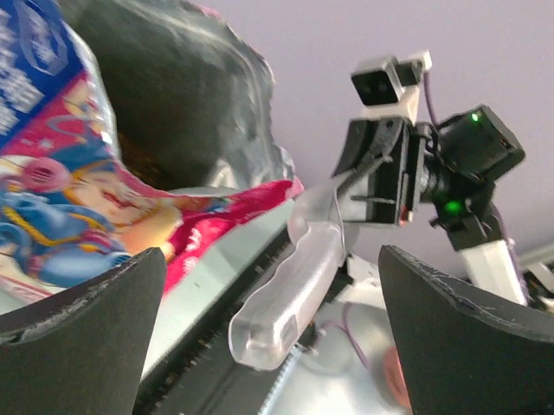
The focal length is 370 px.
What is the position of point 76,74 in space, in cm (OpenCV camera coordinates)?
(-11.9, -7.9, 21.8)

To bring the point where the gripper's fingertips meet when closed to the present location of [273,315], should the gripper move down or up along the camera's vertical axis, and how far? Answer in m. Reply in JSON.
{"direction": "down", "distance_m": 0.025}

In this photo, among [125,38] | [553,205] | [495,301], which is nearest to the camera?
[495,301]

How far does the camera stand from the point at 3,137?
0.239m

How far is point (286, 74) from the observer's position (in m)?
0.802

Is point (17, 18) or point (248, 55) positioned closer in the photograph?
point (17, 18)

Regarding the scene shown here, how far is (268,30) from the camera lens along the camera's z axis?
2.562ft

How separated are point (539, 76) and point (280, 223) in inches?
20.24

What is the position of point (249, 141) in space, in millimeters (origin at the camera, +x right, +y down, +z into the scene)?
(-22, -54, 302)

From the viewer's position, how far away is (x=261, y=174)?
11.46 inches

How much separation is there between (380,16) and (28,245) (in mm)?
672

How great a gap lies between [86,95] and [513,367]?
245mm

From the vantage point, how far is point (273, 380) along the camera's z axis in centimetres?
54.9

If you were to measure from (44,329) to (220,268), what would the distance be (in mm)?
527

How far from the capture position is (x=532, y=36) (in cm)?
58.5

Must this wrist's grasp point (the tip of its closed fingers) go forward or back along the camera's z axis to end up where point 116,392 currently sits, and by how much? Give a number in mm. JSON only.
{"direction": "back", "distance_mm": 44}

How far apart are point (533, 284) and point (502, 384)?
919 millimetres

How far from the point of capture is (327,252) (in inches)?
8.02

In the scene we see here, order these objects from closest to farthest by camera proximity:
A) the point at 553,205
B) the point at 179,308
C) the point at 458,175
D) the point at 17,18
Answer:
the point at 17,18, the point at 458,175, the point at 179,308, the point at 553,205

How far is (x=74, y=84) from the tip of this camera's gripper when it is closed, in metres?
0.168

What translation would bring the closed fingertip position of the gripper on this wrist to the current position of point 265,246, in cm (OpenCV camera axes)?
(-1.9, 5.4, 54.6)

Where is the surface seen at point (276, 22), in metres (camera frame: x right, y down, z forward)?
(-0.001, -0.382, 0.768)

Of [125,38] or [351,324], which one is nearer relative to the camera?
[125,38]

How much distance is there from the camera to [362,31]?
2.324 ft

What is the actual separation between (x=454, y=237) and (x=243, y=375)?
0.333 meters

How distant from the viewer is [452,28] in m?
0.629
